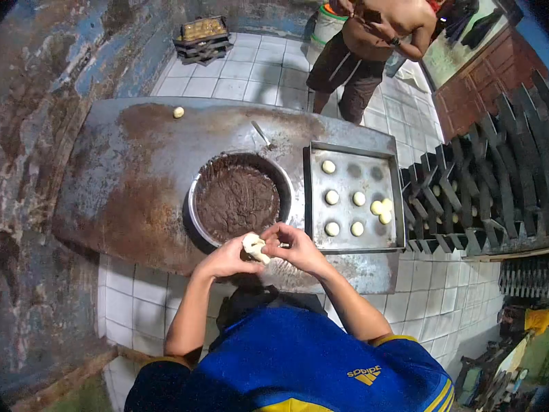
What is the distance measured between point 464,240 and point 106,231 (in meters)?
1.736

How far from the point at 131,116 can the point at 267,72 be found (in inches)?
62.39

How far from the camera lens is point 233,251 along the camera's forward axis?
17.45 inches

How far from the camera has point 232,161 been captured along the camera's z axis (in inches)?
30.53

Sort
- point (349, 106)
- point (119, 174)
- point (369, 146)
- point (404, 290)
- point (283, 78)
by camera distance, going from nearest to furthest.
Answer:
point (119, 174) < point (369, 146) < point (349, 106) < point (404, 290) < point (283, 78)

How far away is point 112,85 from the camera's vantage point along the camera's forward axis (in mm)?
1020

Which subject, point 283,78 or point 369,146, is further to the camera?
point 283,78

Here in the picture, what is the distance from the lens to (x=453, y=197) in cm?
71.6

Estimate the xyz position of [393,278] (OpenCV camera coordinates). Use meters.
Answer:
(0.552, 0.331, 0.835)

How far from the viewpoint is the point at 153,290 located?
129.3cm

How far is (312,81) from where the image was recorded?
121.6 centimetres

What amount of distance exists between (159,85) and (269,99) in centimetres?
114.3

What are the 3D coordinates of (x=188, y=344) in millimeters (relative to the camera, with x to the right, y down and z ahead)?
(-180, 291, 352)

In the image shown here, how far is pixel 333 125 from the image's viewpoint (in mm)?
953

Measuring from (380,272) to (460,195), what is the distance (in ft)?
1.709

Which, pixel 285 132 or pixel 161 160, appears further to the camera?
pixel 285 132

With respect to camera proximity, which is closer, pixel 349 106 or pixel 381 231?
pixel 381 231

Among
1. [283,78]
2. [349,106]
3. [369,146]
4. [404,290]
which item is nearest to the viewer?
[369,146]

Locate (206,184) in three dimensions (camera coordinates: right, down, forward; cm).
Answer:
(-24.3, -7.8, 74.2)

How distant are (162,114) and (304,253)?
0.927m

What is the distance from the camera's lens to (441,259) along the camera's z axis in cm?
171.1

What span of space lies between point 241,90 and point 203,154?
1.319m

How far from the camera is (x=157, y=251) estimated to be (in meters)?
0.727
